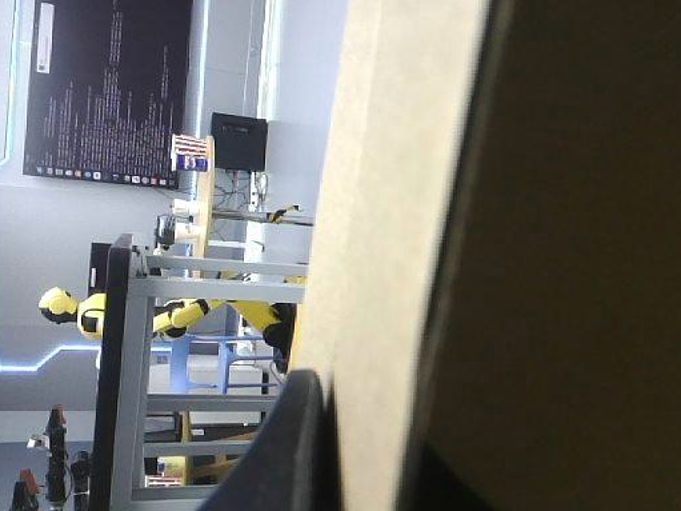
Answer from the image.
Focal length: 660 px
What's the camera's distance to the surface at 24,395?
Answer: around 5.73 metres
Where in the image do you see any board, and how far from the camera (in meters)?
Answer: 601,223, 0.08 metres
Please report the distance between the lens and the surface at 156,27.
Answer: around 5.71 metres
